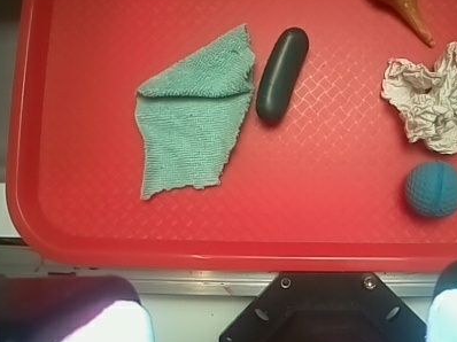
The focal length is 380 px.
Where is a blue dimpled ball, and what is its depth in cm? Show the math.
Pixel: (435, 191)
Edge pixels: (435, 161), (435, 217)
Size in pixels = 217 − 161 = 56 px
Actual size ≈ 3.7 cm
Depth = focal length × actual size ÷ size in pixels = 380 × 3.7 ÷ 56 = 25.1 cm
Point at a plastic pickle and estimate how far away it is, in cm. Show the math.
Pixel: (281, 75)
Edge pixels: (264, 121), (297, 27)
Size in pixels = √((297 − 264)² + (121 − 27)²) = 100 px
Actual size ≈ 6.9 cm
Depth = focal length × actual size ÷ size in pixels = 380 × 6.9 ÷ 100 = 26.2 cm
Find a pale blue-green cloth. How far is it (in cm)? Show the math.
Pixel: (194, 118)
Edge pixels: (191, 54), (203, 188)
Size in pixels = √((203 − 191)² + (188 − 54)²) = 135 px
Actual size ≈ 9.6 cm
Depth = focal length × actual size ÷ size in pixels = 380 × 9.6 ÷ 135 = 27.0 cm
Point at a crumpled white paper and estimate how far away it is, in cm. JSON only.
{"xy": [440, 95], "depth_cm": 25.5}
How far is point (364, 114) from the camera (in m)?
0.271
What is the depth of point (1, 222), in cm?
28.0
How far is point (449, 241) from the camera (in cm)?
26.2
